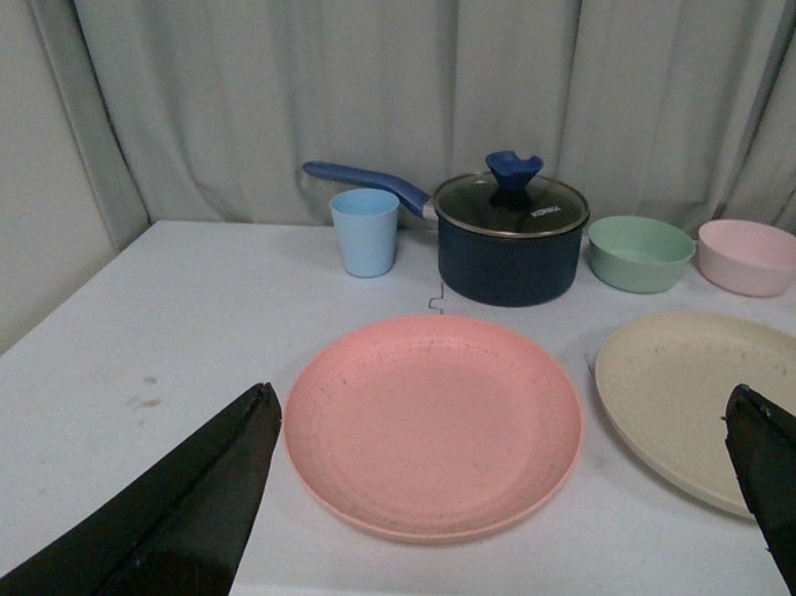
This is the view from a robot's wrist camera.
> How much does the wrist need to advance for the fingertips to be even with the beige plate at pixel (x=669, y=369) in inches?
12.1
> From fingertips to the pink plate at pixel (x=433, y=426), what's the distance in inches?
13.7
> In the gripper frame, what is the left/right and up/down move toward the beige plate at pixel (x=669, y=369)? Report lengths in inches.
right: 7.8; down: 10.0
